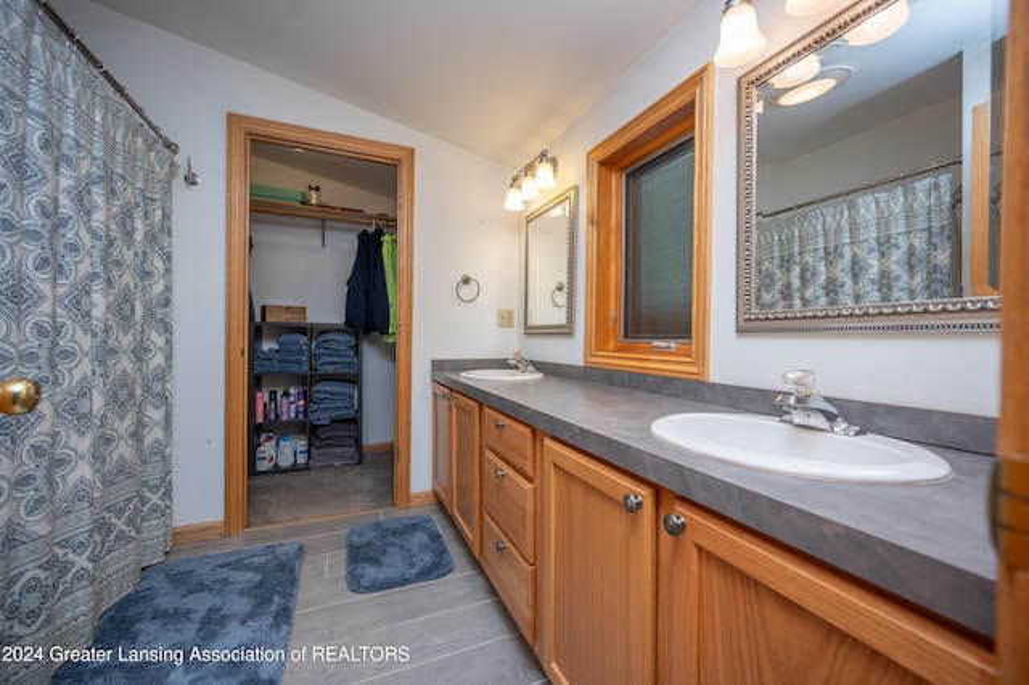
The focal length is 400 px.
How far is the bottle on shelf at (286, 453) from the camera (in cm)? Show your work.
Edges: (285, 435), (285, 468)
True size ≈ 24.4 cm
Size in the image = 468 - 435 = 33 px
Distance = focal length · true size / size in the image = 400 · 24.4 / 33 = 295.8 cm
